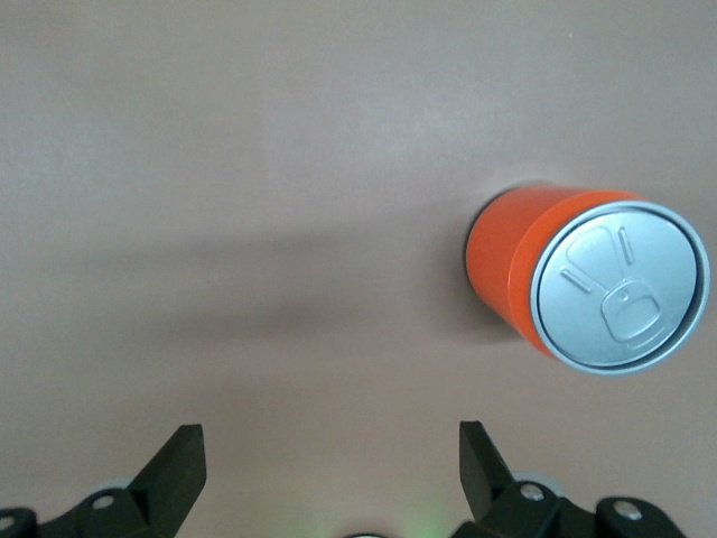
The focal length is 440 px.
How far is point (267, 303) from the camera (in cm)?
60.1
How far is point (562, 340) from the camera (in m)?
0.401
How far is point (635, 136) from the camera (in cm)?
55.3
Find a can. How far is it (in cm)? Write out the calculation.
Pixel: (596, 274)
Edges: (550, 355), (621, 191)
Span in pixels = √((621 − 550)² + (355 − 191)²) = 179 px
True span ≈ 16.4 cm
Distance from the camera = focal length × true span / span in pixels = 440 × 16.4 / 179 = 40.3 cm
